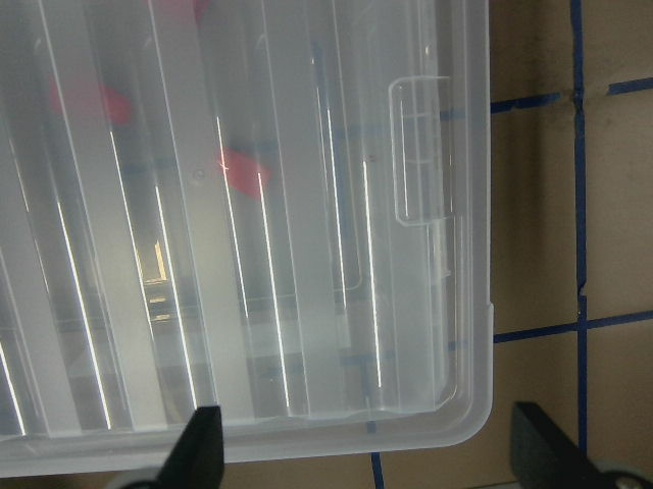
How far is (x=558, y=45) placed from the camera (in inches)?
17.07

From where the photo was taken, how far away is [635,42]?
17.10 inches

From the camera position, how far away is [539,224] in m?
0.476

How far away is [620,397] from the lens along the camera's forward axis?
0.531 metres

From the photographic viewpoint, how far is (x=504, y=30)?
1.408ft

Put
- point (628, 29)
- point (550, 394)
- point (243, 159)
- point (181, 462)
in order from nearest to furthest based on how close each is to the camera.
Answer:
point (181, 462) → point (243, 159) → point (628, 29) → point (550, 394)

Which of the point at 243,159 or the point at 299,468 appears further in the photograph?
the point at 299,468

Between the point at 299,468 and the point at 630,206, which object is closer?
the point at 630,206

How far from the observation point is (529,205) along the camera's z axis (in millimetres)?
471

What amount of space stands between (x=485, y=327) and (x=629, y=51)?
0.319 meters

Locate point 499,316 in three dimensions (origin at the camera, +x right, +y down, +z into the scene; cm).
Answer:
(17.7, 8.0, 50.2)

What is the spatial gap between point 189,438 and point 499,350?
0.451 metres

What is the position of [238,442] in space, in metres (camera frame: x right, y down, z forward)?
(-0.065, 0.138, 0.322)

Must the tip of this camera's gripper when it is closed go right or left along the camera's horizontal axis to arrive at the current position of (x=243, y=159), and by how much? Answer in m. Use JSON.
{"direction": "left", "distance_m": 0.073}

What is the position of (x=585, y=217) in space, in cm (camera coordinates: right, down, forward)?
(25.5, -2.4, 47.6)

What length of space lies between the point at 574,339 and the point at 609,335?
3.8 cm

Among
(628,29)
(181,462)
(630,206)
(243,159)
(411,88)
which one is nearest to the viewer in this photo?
(181,462)

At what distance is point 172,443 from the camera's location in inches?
12.92

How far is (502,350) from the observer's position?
0.513 m

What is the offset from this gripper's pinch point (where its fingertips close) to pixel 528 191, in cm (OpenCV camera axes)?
(18.3, -11.0, 30.8)

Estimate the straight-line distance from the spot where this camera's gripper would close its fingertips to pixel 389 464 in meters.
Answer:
0.437

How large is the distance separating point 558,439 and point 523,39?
0.408 meters

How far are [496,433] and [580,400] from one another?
100 millimetres

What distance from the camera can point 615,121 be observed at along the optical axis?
1.484ft

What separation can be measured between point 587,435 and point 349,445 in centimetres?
37.1

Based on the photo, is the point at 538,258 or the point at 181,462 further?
the point at 538,258

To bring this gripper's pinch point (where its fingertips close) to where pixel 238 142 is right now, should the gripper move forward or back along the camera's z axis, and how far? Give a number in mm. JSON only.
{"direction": "forward", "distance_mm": 166}
